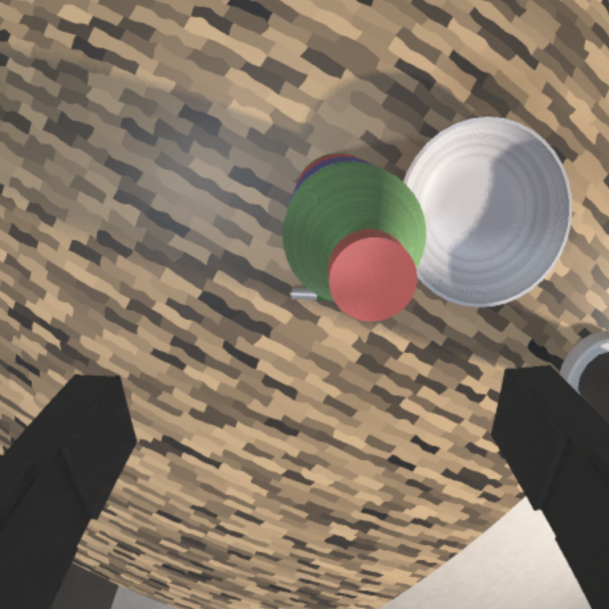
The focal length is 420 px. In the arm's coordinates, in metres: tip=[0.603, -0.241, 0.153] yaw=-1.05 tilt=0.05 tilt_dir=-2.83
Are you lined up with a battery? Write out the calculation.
Battery: at (304, 293)
Spot straight below the gripper: (312, 282)
Offset right in the picture ≈ -0.009 m
Offset up in the picture ≈ -0.063 m
Picture right, in the arm's axes = (cos(yaw), sin(yaw)) = (cos(-1.05), sin(-1.05)) = (0.498, -0.867)
Picture up, in the arm's axes = (-sin(yaw), cos(yaw)) = (0.867, 0.498)
Move = offset right × picture right + offset up × picture up = -0.009 × (0.498, -0.867) + (-0.063) × (0.867, 0.498) = (-0.059, -0.024) m
Goal = tip + move = (0.603, -0.241) + (-0.059, -0.024) = (0.544, -0.265) m
Distance to move = √((-0.059)² + (-0.024)²) = 0.064 m
Lined up (within 0.02 m)? 0.064 ≥ 0.02, so no
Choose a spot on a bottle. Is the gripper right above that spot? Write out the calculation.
Bottle: at (362, 256)
Spot straight below the gripper: (312, 282)
Offset right in the picture ≈ 0.016 m
Offset up in the picture ≈ 0.026 m
Picture right, in the arm's axes = (cos(yaw), sin(yaw)) = (cos(-1.05), sin(-1.05)) = (0.498, -0.867)
Picture up, in the arm's axes = (-sin(yaw), cos(yaw)) = (0.867, 0.498)
Move = offset right × picture right + offset up × picture up = 0.016 × (0.498, -0.867) + 0.026 × (0.867, 0.498) = (0.031, -0.001) m
Goal = tip + move = (0.603, -0.241) + (0.031, -0.001) = (0.634, -0.242) m
Distance to move = √(0.031² + (-0.001)²) = 0.031 m
Lined up (within 0.02 m)? 0.031 ≥ 0.02, so no
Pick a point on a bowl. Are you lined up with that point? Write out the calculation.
Bowl: at (490, 211)
Spot straight below the gripper: (312, 282)
Offset right in the picture ≈ 0.150 m
Offset up in the picture ≈ 0.007 m
Picture right, in the arm's axes = (cos(yaw), sin(yaw)) = (cos(-1.05), sin(-1.05)) = (0.498, -0.867)
Picture up, in the arm's axes = (-sin(yaw), cos(yaw)) = (0.867, 0.498)
Move = offset right × picture right + offset up × picture up = 0.150 × (0.498, -0.867) + 0.007 × (0.867, 0.498) = (0.081, -0.127) m
Goal = tip + move = (0.603, -0.241) + (0.081, -0.127) = (0.684, -0.368) m
Distance to move = √(0.081² + (-0.127)²) = 0.151 m
Lined up (within 0.02 m)? 0.151 ≥ 0.02, so no
